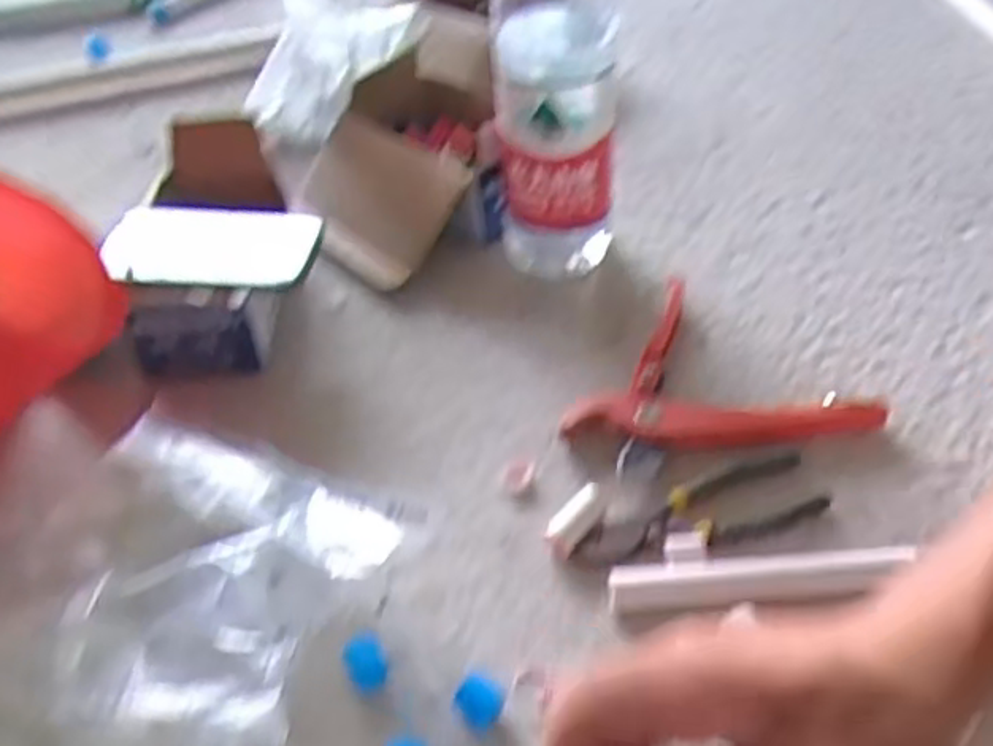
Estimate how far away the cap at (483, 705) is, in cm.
51.7
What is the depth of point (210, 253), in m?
0.731
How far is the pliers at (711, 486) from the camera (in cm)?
60.1
